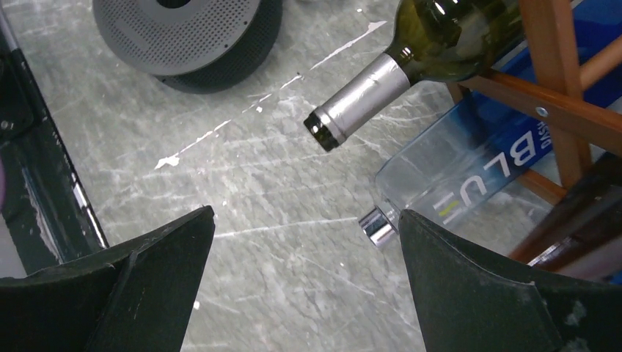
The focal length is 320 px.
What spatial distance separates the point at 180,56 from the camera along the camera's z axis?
326 millimetres

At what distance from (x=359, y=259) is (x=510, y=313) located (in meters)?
0.295

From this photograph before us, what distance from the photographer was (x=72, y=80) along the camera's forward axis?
0.426 metres

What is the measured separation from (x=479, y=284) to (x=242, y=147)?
13.24 inches

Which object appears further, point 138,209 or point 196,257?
point 138,209

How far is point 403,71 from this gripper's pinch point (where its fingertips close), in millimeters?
111

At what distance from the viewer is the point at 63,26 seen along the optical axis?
434mm

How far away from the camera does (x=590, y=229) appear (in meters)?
0.184

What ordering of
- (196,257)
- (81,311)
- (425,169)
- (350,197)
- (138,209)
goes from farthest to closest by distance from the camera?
1. (138,209)
2. (350,197)
3. (425,169)
4. (196,257)
5. (81,311)

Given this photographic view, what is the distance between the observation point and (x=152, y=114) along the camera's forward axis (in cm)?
40.2

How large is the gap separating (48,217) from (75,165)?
78 millimetres

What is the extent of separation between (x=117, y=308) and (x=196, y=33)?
31.3cm

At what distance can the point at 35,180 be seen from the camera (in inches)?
16.62

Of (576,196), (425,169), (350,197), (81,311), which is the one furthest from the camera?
(350,197)

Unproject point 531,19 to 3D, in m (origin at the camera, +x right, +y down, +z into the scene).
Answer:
(0.107, -0.077, 0.157)

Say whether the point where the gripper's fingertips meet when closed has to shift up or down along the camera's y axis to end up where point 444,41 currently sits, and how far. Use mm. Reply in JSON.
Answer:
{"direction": "up", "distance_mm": 97}

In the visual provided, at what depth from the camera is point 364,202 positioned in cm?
35.2

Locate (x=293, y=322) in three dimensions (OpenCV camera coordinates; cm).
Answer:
(-2.6, 16.6, 35.7)

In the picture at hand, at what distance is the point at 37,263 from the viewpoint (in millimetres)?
412

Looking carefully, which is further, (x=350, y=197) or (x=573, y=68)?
(x=350, y=197)

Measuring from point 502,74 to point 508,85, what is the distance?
0.039 feet

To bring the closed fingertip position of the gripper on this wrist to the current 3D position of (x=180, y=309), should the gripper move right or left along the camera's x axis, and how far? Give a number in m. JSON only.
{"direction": "left", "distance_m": 0.043}

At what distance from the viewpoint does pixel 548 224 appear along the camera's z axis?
198 millimetres

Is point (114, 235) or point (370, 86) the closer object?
point (370, 86)

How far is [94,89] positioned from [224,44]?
0.744 ft

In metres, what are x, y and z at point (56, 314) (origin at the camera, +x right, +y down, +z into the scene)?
(-0.050, 0.027, 0.061)

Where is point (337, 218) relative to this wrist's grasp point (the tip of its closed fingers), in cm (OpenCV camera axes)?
(2.8, 3.1, 20.7)
